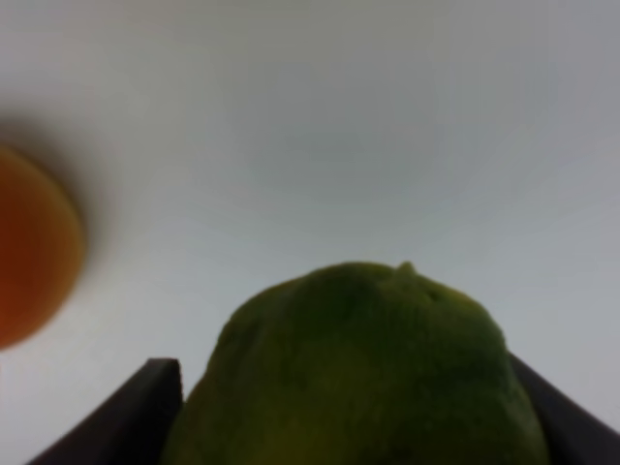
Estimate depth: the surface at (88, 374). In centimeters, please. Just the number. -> 10.7
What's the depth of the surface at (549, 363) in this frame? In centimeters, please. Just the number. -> 21.4
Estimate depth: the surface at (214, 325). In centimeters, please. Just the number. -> 21.2
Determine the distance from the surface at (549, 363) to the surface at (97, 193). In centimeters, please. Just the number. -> 17.0
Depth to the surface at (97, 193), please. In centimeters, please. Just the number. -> 19.7
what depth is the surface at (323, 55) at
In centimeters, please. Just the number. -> 18.1
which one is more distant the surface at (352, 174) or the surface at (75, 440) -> surface at (352, 174)
